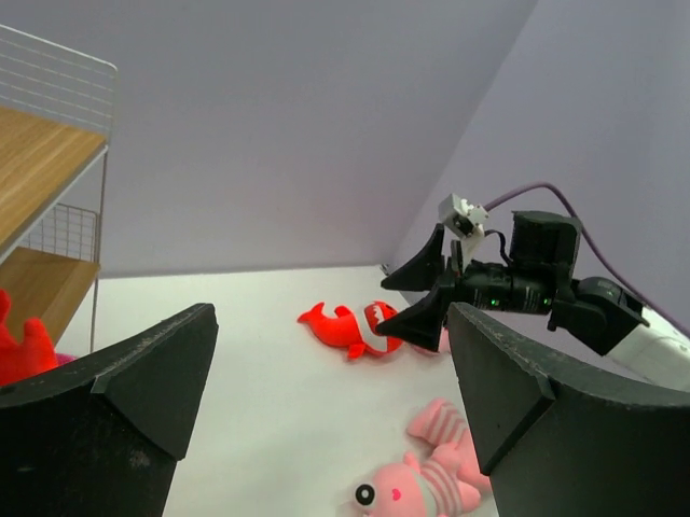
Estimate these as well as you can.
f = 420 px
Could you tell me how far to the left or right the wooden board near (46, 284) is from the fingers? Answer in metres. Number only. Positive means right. -0.308
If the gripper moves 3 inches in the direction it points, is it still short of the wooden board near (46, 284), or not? yes
